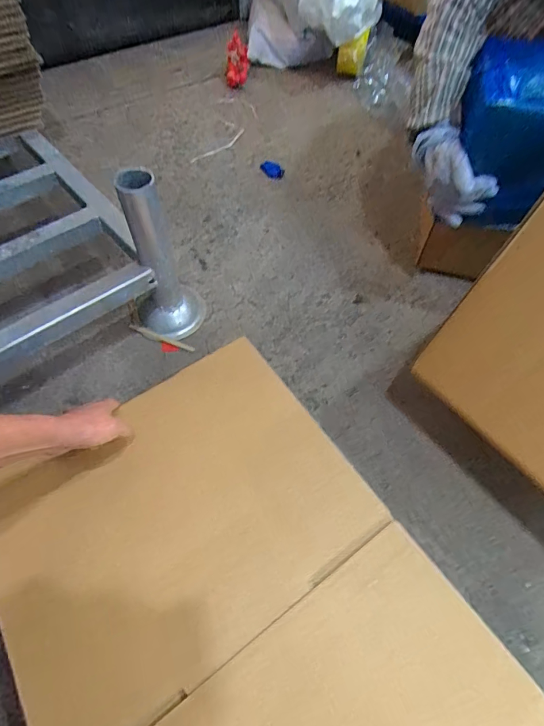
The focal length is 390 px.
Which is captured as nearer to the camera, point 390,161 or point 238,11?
point 390,161

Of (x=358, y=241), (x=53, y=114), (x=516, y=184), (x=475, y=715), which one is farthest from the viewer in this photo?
(x=53, y=114)

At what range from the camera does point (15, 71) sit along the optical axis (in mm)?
880

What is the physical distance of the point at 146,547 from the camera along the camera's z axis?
1.688 ft

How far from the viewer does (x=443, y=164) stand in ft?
2.205

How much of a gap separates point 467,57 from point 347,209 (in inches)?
13.82

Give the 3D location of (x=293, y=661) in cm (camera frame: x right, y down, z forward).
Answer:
(2.5, 34.2, 44.9)

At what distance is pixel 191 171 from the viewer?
1.023 meters

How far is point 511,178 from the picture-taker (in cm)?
71.8

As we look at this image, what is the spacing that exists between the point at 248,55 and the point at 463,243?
93.4cm

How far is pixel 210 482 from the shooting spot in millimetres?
563

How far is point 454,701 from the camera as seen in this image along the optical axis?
1.400 feet

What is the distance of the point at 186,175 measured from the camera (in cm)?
104.0

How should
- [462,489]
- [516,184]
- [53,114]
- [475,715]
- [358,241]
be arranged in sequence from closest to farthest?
1. [475,715]
2. [462,489]
3. [516,184]
4. [358,241]
5. [53,114]

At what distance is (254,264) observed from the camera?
34.42 inches

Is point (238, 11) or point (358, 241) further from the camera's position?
point (238, 11)

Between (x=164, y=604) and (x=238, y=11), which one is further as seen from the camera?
(x=238, y=11)

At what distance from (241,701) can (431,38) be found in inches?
39.15

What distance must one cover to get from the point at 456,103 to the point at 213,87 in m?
1.020

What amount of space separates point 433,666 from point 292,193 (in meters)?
0.969

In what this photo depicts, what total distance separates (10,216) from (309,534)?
2.910 ft

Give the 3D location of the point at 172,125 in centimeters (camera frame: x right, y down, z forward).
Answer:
(-29.0, -69.2, 113.9)

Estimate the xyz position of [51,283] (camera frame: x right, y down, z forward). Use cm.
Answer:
(-48.1, -17.2, 85.3)
